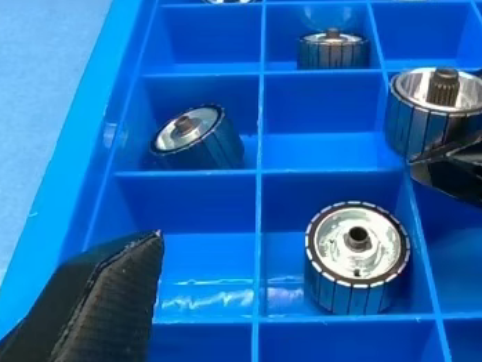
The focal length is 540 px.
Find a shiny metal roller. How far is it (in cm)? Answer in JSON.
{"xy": [434, 104], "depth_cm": 18.1}
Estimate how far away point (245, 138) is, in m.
0.25
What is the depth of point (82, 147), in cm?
17.3
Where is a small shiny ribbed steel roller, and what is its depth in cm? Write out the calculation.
Location: (333, 49)
Edges: (300, 48), (369, 48)
Size in the image = 369 − 300 = 69 px
True size ≈ 3.3 cm
Depth = focal length × true size ÷ size in the image = 540 × 3.3 ÷ 69 = 25.8 cm
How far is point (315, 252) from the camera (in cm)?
17.7
